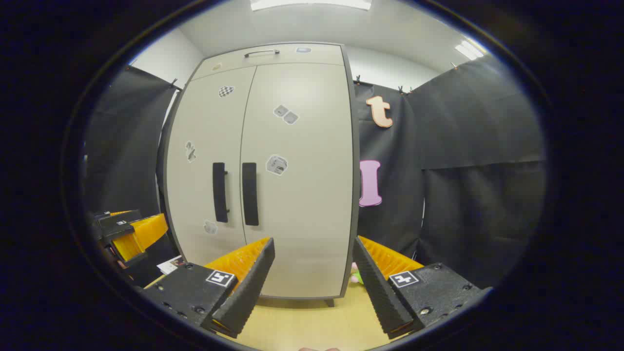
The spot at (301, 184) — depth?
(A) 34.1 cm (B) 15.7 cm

A

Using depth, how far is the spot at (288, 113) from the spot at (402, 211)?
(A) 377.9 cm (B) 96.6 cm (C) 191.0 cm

B

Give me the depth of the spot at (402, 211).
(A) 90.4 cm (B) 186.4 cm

A

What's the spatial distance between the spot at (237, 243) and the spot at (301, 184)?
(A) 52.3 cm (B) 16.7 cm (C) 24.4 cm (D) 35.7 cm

C

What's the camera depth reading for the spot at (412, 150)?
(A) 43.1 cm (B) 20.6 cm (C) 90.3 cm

C

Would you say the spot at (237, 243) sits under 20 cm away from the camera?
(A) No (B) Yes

A

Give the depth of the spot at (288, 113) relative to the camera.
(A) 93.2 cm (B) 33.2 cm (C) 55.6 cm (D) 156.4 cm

B

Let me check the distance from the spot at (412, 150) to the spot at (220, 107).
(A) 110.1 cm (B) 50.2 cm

A

